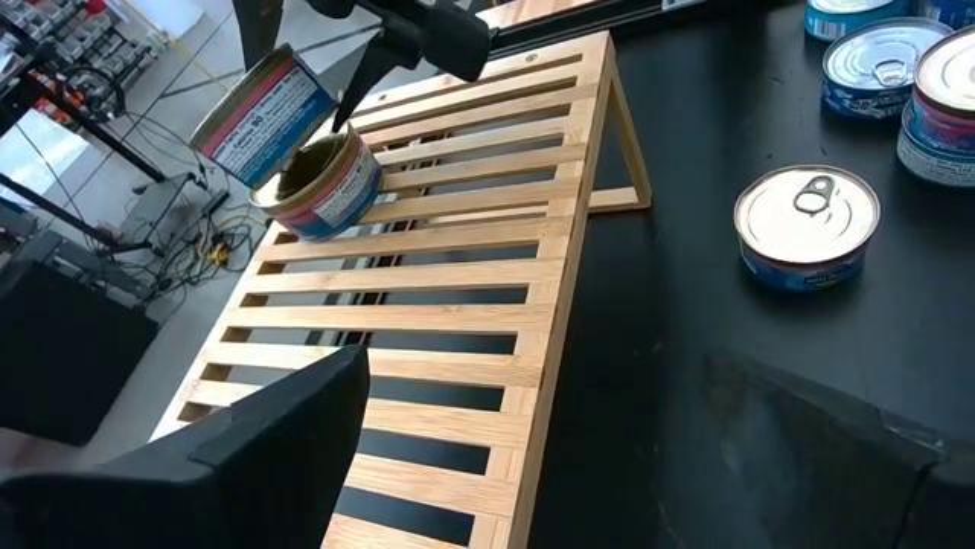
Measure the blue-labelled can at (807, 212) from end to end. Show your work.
Actual size ~ 9.3 cm
Edge pixels: (807, 166), (807, 292)
Size in the image = 292 - 166 = 126 px
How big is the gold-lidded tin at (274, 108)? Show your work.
Actual size ~ 7.7 cm
Edge pixels: (221, 165), (311, 70)
Size in the image = sqrt((311 - 221)**2 + (165 - 70)**2) = 131 px
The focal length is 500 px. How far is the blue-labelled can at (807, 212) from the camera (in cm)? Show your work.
Depth = focal length * actual size / size in the image = 500 * 9.3 / 126 = 36.9 cm
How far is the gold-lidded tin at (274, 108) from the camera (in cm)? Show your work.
Depth = focal length * actual size / size in the image = 500 * 7.7 / 131 = 29.4 cm
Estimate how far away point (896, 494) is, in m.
0.061
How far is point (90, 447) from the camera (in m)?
2.073
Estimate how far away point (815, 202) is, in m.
0.342
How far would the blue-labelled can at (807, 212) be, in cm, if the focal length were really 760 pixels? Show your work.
Depth = focal length * actual size / size in the image = 760 * 9.3 / 126 = 56.1 cm
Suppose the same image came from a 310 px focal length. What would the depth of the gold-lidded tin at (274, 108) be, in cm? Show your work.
Depth = focal length * actual size / size in the image = 310 * 7.7 / 131 = 18.2 cm
